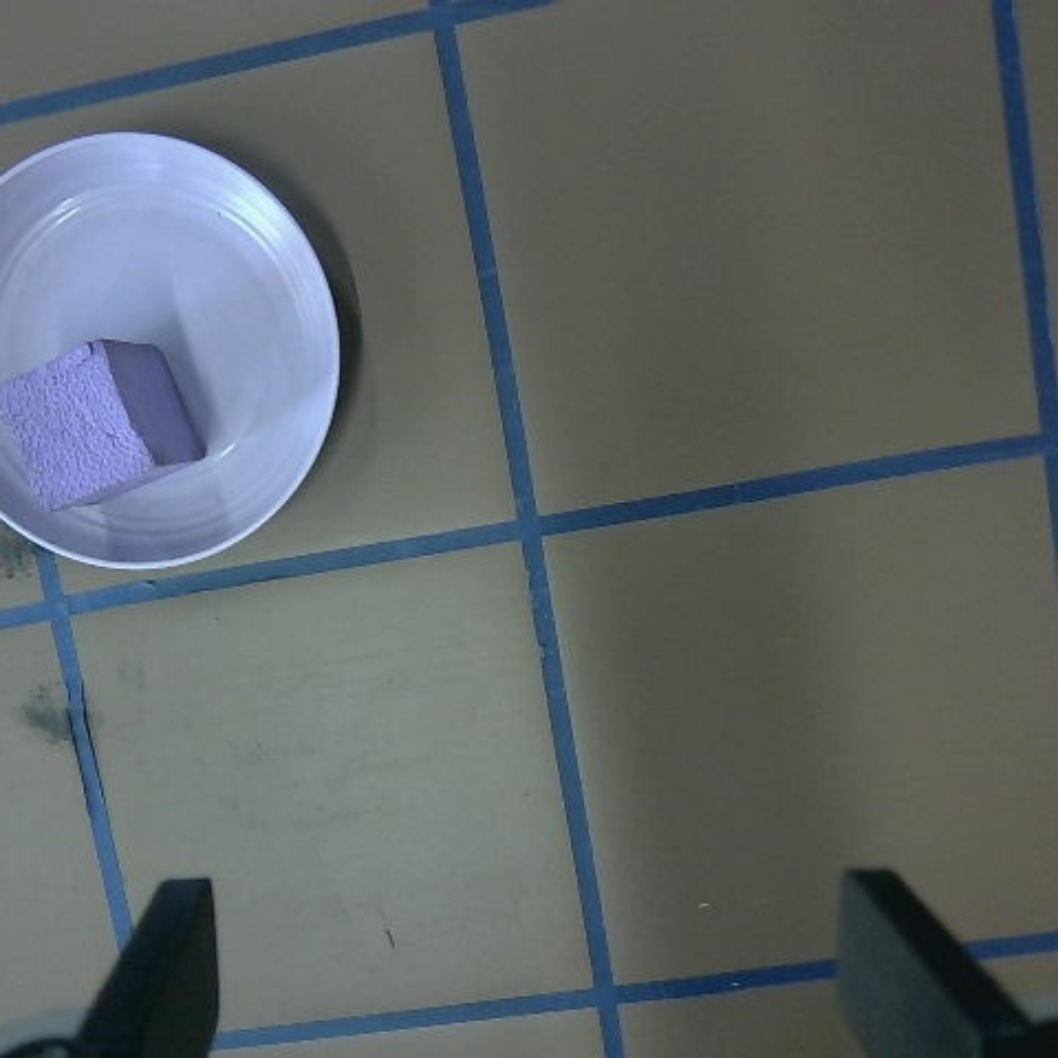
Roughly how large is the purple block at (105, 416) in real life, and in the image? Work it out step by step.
Physical size ≈ 7.6 cm
Opposite edges: (22, 453), (176, 386)
Size in pixels = √((176 - 22)² + (453 - 386)²) = 168 px
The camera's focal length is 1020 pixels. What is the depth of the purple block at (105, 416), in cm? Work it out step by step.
Distance = focal length · physical size / size in pixels = 1020 · 7.6 / 168 = 46.1 cm
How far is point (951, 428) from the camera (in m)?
0.465
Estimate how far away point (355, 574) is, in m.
0.497
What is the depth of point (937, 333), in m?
0.461
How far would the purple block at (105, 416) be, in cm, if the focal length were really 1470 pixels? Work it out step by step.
Distance = focal length · physical size / size in pixels = 1470 · 7.6 / 168 = 66.5 cm
